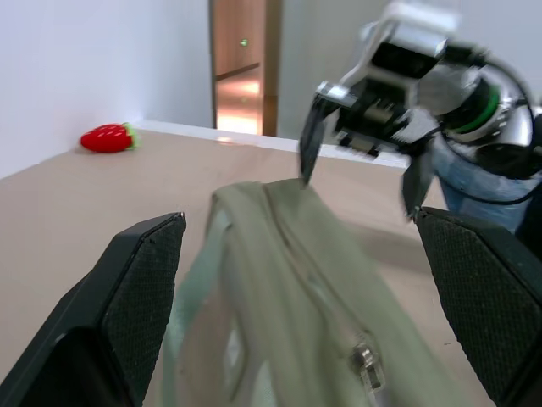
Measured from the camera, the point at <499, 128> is 0.33 metres away.
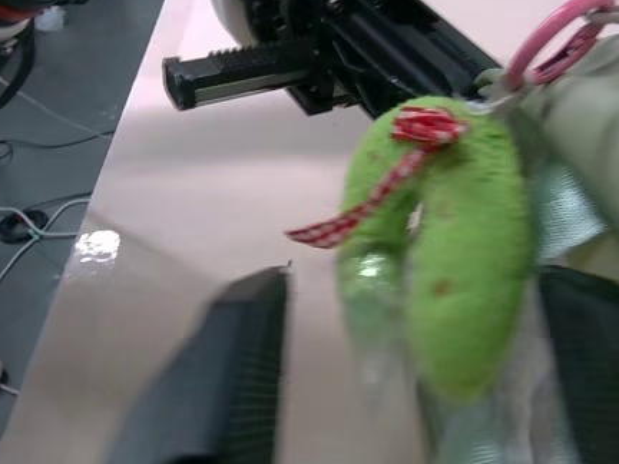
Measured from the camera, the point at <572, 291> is 0.09 metres away.
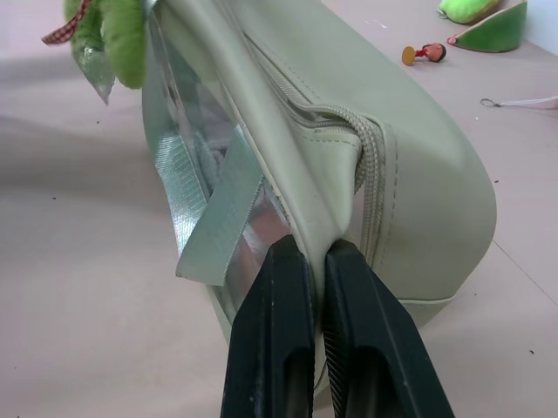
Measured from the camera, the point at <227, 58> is 0.10 metres away.
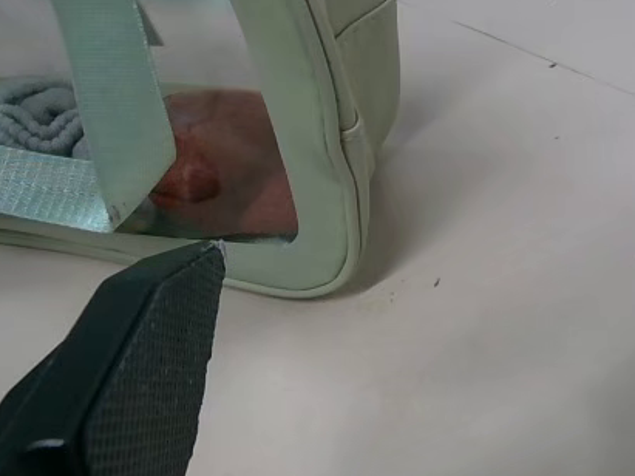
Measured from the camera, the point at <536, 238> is 0.22 metres away.
